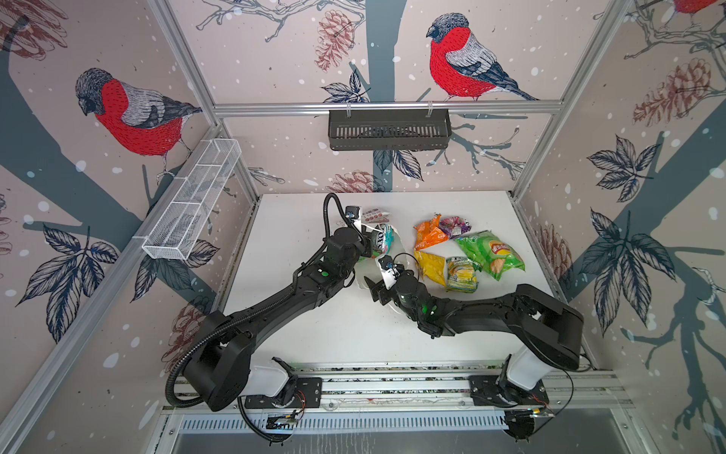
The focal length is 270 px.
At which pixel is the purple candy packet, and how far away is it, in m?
(448, 223), 1.036 m
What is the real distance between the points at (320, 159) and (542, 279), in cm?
94.5
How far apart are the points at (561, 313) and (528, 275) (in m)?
0.560
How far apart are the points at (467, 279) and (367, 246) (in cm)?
39.4
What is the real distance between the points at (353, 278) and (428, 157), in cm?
65.8
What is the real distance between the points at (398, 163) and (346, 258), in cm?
64.7
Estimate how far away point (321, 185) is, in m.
1.236
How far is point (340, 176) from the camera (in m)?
1.198
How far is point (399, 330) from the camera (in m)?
0.859
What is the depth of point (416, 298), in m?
0.637
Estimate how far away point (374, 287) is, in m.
0.754
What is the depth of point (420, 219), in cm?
113.3
